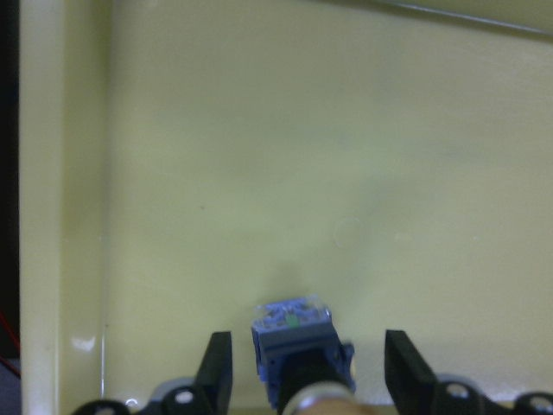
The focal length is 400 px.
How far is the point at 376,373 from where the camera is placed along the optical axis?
22.0 cm

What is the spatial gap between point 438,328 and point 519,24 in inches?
6.43

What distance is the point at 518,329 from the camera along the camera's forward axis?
0.234 m

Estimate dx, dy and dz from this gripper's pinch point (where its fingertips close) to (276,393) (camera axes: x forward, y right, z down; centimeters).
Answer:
(0.3, -1.3, 1.7)

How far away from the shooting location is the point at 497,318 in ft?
0.754

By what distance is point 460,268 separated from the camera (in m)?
0.219

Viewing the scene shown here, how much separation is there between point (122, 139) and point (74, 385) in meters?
0.109

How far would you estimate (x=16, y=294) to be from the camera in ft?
0.591

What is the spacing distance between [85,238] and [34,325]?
0.038 m

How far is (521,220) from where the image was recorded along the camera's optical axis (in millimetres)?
222

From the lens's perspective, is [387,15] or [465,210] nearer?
[387,15]

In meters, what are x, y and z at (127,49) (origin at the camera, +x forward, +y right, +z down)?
(0.170, -0.066, -0.066)

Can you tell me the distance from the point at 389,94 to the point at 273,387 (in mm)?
144

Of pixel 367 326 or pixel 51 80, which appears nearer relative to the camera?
pixel 51 80

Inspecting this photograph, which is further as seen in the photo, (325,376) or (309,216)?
(309,216)

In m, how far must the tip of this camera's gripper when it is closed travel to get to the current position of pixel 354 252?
0.064

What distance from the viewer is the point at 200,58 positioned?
0.579ft

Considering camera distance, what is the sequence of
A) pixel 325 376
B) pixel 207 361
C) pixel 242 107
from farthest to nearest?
pixel 242 107, pixel 325 376, pixel 207 361

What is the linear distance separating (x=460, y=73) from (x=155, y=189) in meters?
0.159

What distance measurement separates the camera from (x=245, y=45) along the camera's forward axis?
0.179 m

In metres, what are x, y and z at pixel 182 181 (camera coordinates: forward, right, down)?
(0.185, -0.046, -0.011)

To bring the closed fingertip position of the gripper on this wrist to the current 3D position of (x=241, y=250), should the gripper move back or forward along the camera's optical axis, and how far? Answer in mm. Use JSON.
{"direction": "forward", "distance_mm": 35}

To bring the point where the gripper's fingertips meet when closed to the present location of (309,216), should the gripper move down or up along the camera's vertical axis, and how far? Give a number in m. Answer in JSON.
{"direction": "up", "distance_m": 0.054}

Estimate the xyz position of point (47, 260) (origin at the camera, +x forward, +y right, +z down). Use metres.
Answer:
(0.154, -0.091, 0.022)

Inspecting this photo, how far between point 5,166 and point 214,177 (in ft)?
0.292

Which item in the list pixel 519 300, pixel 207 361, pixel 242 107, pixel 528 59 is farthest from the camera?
pixel 519 300

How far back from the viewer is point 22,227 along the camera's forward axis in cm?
15.1
